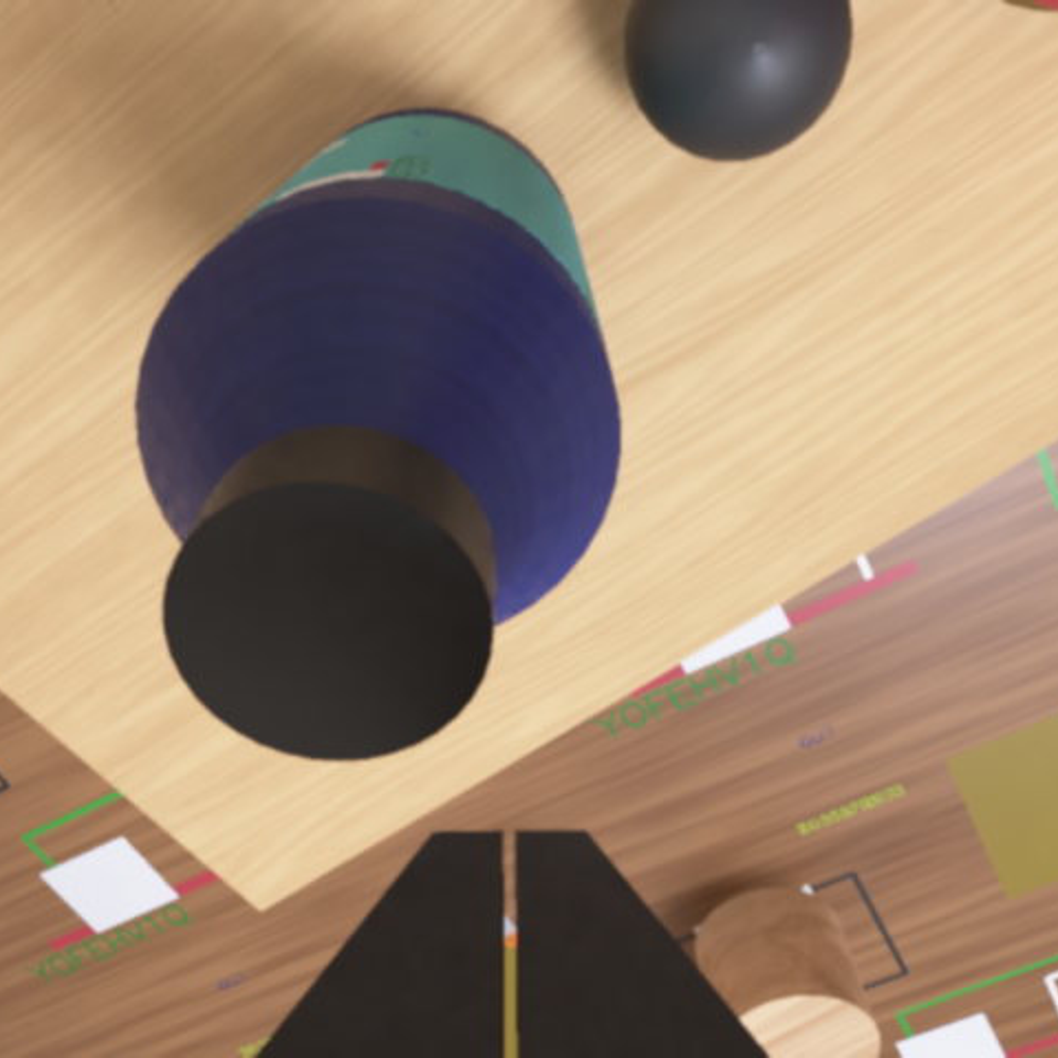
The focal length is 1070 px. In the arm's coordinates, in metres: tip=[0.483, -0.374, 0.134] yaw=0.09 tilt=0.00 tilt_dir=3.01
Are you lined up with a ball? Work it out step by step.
Ball: pixel (735, 71)
Where the gripper would land: (509, 612)
Gap right in the picture ≈ 0.037 m
Gap up in the picture ≈ 0.060 m
Picture right, in the arm's axes = (cos(yaw), sin(yaw)) = (cos(0.09), sin(0.09)) = (0.996, 0.090)
Picture up, in the arm's axes = (-sin(yaw), cos(yaw)) = (-0.090, 0.996)
Move = gap right × picture right + gap up × picture up = 0.037 × (0.996, 0.090) + 0.060 × (-0.090, 0.996) = (0.031, 0.063) m
Target = tip + move = (0.483, -0.374) + (0.031, 0.063) = (0.514, -0.311) m
Distance to move = √(0.031² + 0.063²) = 0.070 m
Lined up (within 0.02 m)? 0.070 ≥ 0.02, so no
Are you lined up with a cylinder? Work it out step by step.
Cylinder: pixel (787, 975)
Where the gripper would land: (509, 612)
Gap right in the picture ≈ 0.072 m
Gap up in the picture ≈ -0.159 m
Picture right, in the arm's axes = (cos(yaw), sin(yaw)) = (cos(0.09), sin(0.09)) = (0.996, 0.090)
Picture up, in the arm's axes = (-sin(yaw), cos(yaw)) = (-0.090, 0.996)
Move = gap right × picture right + gap up × picture up = 0.072 × (0.996, 0.090) + (-0.159) × (-0.090, 0.996) = (0.086, -0.152) m
Target = tip + move = (0.483, -0.374) + (0.086, -0.152) = (0.569, -0.526) m
Distance to move = √(0.086² + (-0.152)²) = 0.175 m
Lined up (within 0.02 m)? 0.175 ≥ 0.02, so no
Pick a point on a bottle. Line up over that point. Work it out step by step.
Bottle: pixel (386, 384)
Where the gripper would land: (509, 612)
Gap right in the picture ≈ -0.013 m
Gap up in the picture ≈ 0.036 m
Picture right, in the arm's axes = (cos(yaw), sin(yaw)) = (cos(0.09), sin(0.09)) = (0.996, 0.090)
Picture up, in the arm's axes = (-sin(yaw), cos(yaw)) = (-0.090, 0.996)
Move = gap right × picture right + gap up × picture up = -0.013 × (0.996, 0.090) + 0.036 × (-0.090, 0.996) = (-0.016, 0.035) m
Target = tip + move = (0.483, -0.374) + (-0.016, 0.035) = (0.467, -0.339) m
Distance to move = √((-0.016)² + 0.035²) = 0.038 m
Lined up to begin with (within 0.02 m)? 0.038 ≥ 0.02, so no
